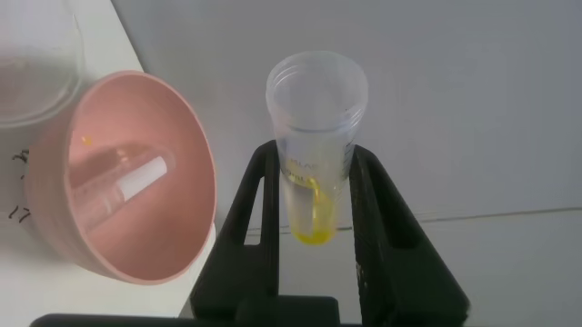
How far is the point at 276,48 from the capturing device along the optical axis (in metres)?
0.282

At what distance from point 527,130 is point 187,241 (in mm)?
334

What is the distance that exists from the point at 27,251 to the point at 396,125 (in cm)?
31.7

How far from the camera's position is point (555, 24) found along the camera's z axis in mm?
240

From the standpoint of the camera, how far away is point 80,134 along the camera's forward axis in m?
0.210

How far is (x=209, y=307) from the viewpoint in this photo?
6.4cm

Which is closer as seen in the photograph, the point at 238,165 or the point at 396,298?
the point at 396,298

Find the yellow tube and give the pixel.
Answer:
(316, 149)

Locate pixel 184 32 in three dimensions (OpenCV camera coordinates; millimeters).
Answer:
(-102, -132, 287)

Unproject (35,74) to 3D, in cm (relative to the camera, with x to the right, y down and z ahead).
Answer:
(-18.0, -6.6, 20.7)

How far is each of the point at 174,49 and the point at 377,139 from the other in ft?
0.753

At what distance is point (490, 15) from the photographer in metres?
0.244

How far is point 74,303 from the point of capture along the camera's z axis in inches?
8.34

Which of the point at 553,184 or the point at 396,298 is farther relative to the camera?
the point at 553,184

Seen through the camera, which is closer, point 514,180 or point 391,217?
point 391,217

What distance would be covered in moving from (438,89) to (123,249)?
0.996ft

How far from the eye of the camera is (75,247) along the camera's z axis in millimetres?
154

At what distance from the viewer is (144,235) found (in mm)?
236
